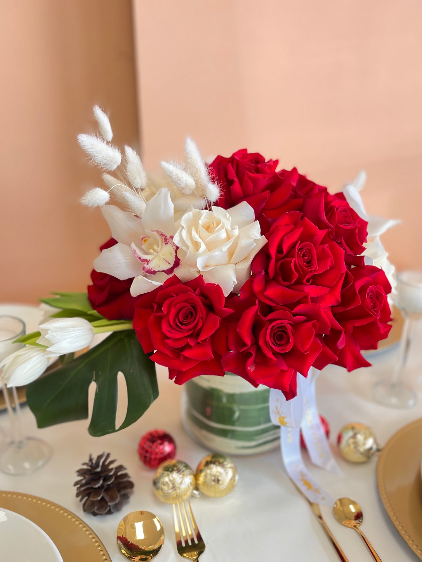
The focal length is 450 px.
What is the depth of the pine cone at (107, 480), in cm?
57.4
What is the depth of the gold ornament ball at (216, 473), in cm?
58.3
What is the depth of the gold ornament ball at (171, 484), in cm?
57.3
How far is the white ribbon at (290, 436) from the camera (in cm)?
59.2
